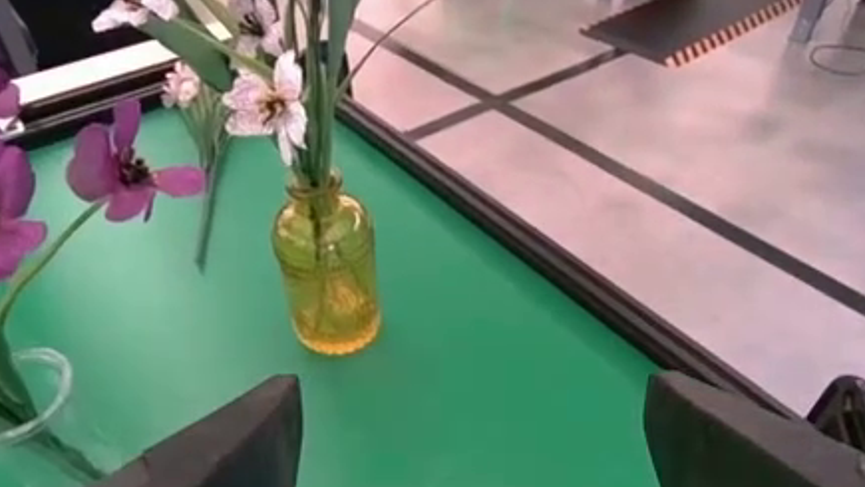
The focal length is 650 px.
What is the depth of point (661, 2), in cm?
333.3
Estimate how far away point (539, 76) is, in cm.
282.1
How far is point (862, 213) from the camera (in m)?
1.988
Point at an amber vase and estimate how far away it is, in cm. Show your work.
Location: (321, 235)
Edge pixels: (281, 269), (374, 261)
Size in pixels = sqrt((374 - 281)^2 + (269 - 261)^2) = 93 px
True size ≈ 6.0 cm
Distance = focal length * true size / size in pixels = 650 * 6.0 / 93 = 41.9 cm
